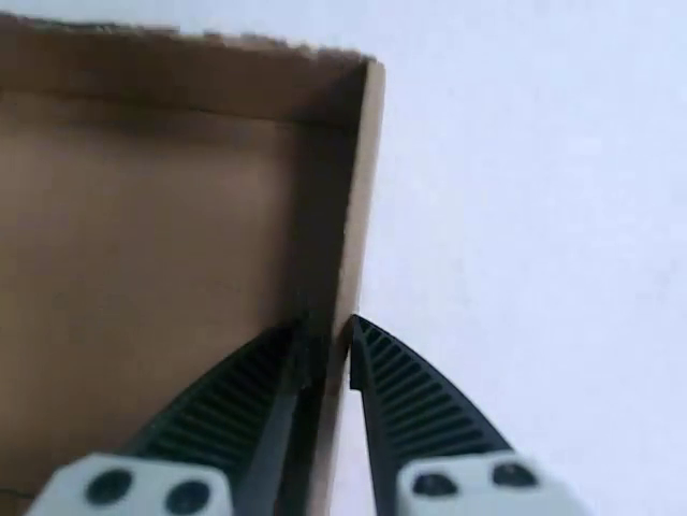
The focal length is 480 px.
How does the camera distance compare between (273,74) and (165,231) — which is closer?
(273,74)

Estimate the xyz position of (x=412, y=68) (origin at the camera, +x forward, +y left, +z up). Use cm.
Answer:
(17.1, -2.1, 6.7)

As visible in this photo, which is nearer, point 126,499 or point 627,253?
point 126,499

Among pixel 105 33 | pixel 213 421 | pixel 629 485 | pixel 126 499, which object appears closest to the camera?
pixel 126 499

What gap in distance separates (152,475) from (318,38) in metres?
0.151

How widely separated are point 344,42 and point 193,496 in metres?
0.152

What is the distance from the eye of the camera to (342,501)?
0.168 meters

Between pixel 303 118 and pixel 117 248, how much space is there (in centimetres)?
7.8

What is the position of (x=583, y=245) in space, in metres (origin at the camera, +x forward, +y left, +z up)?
(0.165, -0.078, 0.004)

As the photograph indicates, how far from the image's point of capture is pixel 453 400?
0.314 ft

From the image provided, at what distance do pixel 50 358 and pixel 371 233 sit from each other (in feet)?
0.386

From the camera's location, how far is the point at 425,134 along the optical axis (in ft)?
0.558

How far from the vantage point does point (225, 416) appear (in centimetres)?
9.2

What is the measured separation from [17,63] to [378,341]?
5.51 inches

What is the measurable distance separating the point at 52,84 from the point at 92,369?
3.80 inches

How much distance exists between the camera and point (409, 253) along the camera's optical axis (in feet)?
0.557

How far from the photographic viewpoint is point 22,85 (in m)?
0.168

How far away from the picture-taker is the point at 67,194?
0.171 m

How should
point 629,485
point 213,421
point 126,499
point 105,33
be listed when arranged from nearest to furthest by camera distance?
point 126,499, point 213,421, point 105,33, point 629,485

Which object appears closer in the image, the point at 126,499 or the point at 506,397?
the point at 126,499

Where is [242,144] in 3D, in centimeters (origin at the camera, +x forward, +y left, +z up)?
(17.0, 3.9, 4.0)

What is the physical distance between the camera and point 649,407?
0.531 ft

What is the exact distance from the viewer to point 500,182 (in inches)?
6.61
